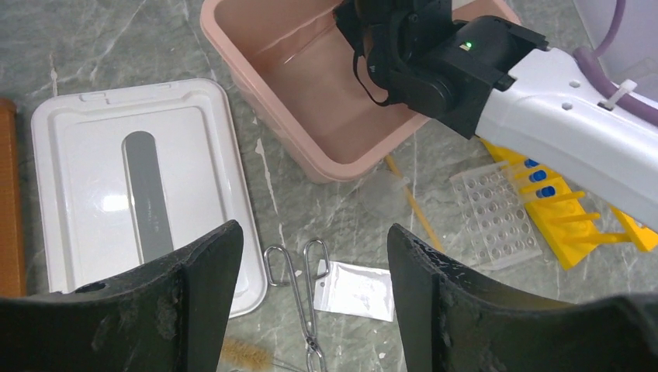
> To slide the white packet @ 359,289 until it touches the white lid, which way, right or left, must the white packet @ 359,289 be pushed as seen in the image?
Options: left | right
left
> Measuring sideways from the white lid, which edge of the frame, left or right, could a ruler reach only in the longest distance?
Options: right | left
right
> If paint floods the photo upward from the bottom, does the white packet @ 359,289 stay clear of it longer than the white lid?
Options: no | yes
no
